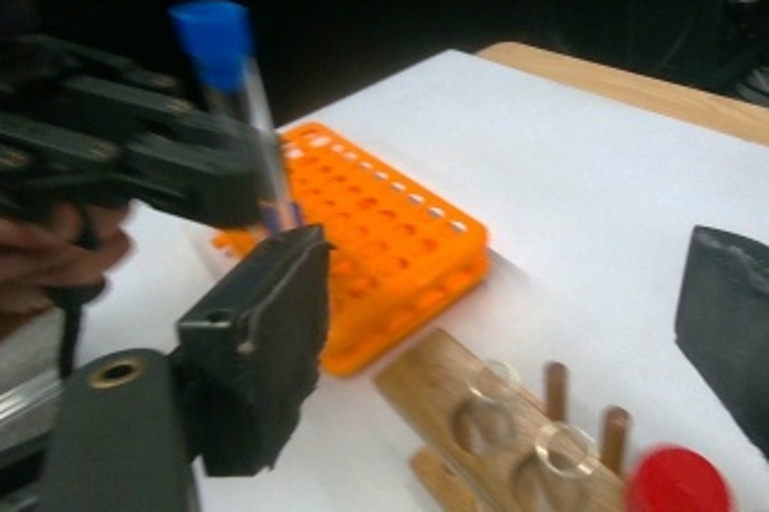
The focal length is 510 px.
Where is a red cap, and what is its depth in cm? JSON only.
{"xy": [674, 482], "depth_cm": 10.7}
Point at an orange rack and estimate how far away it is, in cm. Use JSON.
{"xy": [410, 246], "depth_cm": 31.1}
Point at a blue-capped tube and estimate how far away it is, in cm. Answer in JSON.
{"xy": [211, 19], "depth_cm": 13.5}
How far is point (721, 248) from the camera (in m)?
0.086
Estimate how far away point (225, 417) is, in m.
0.065
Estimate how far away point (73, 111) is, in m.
0.184
